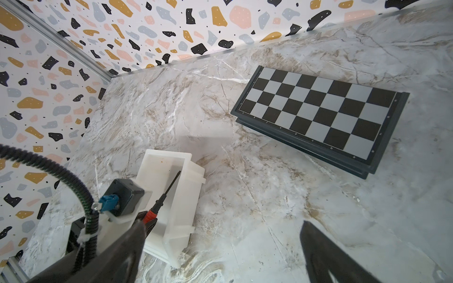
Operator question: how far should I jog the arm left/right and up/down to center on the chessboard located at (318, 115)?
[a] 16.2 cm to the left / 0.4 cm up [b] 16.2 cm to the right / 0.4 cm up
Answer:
[b]
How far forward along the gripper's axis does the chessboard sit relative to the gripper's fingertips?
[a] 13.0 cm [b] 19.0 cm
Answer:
[b]
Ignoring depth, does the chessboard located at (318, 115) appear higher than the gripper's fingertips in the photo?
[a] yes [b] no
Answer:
[a]
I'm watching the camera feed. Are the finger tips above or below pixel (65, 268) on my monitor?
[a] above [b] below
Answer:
[a]
